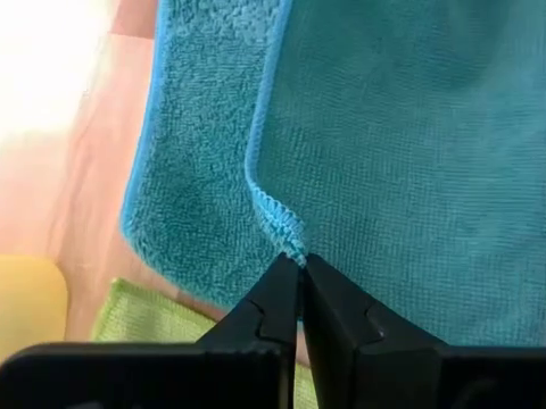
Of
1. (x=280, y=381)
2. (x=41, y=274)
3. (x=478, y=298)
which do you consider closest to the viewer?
(x=280, y=381)

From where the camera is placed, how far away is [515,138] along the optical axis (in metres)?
0.133

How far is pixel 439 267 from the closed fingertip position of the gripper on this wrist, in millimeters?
54

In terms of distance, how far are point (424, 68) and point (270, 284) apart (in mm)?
111

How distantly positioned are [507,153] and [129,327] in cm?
17.5

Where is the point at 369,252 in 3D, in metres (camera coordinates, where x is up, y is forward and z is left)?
(-0.018, 0.135, -0.035)

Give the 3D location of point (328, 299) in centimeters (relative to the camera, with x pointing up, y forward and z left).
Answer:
(-2.0, 7.6, -1.1)

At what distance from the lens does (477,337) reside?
0.124 metres

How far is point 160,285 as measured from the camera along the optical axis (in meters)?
0.170

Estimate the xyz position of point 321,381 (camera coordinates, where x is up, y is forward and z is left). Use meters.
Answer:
(-0.039, 0.081, -0.011)

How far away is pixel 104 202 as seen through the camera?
0.181 meters

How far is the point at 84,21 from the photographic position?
0.194 metres

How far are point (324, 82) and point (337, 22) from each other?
0.082ft

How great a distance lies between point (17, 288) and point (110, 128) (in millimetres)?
84

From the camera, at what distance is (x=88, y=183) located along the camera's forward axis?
0.185 meters

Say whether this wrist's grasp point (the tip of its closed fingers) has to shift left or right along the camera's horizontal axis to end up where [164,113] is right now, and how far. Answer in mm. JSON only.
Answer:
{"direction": "left", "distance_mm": 57}

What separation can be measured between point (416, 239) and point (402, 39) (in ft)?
0.256

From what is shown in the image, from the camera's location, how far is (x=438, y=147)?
139mm

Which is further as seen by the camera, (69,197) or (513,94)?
(69,197)

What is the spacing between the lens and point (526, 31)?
13.5cm

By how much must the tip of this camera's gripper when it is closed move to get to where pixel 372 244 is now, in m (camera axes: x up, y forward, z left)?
(0.005, 0.026, -0.027)

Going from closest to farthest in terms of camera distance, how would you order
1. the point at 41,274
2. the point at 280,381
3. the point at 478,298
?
1. the point at 280,381
2. the point at 478,298
3. the point at 41,274

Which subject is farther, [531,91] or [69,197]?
[69,197]

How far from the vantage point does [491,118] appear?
136mm

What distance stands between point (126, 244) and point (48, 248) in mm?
48

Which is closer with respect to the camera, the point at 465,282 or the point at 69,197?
the point at 465,282

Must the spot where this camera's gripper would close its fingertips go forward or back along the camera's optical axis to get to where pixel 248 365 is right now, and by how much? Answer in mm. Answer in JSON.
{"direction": "back", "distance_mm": 75}
